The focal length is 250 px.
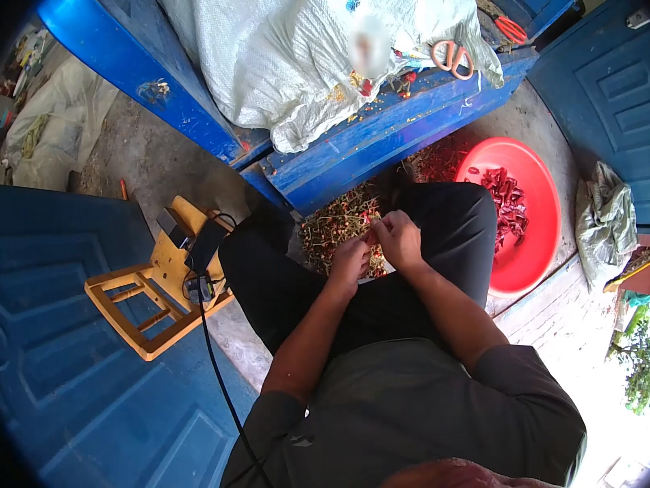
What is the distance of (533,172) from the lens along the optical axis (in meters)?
0.80

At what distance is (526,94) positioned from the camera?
0.93 metres

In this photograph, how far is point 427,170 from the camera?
0.94 meters

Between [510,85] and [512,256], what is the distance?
80.5cm

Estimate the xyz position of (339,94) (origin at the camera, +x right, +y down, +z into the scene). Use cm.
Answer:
(2.1, -25.8, 37.6)

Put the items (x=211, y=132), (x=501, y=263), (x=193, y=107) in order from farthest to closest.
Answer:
(x=501, y=263)
(x=211, y=132)
(x=193, y=107)

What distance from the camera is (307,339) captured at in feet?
1.36

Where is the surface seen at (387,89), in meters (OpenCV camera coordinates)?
(0.110, -0.286, 0.385)

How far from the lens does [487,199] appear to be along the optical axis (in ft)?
1.44

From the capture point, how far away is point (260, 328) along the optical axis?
1.535 feet

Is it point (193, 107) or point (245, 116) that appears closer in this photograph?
point (193, 107)

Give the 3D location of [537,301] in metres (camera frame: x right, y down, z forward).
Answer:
(1.156, 0.321, 0.969)

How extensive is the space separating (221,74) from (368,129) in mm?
281

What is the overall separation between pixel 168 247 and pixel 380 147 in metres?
0.67

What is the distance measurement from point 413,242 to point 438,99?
32.1cm

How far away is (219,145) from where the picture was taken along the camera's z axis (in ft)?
1.01

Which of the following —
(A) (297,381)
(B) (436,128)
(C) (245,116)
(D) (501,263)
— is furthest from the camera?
(D) (501,263)

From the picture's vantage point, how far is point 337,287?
43.8 cm

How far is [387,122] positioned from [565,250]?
1473 mm

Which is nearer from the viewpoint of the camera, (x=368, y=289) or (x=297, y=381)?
(x=297, y=381)

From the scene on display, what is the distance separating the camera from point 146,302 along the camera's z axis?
0.73 metres

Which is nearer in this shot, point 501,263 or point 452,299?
point 452,299

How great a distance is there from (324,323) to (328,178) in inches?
11.88
